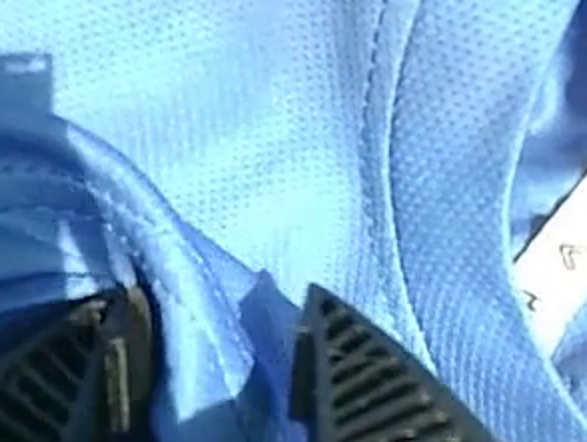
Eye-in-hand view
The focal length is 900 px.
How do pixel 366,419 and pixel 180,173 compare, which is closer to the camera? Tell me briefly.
Of pixel 366,419 and pixel 180,173, nearest the camera position is pixel 366,419.
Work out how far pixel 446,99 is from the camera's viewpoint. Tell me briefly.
Seen from the camera, pixel 446,99 lies at a depth of 13.4cm.
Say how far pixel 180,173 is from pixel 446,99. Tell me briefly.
The real-world distance between pixel 180,173 and pixel 446,99 is approximately 4.0cm.
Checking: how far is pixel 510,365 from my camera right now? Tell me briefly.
The estimated depth of pixel 510,365 from the camera is 14.4cm.
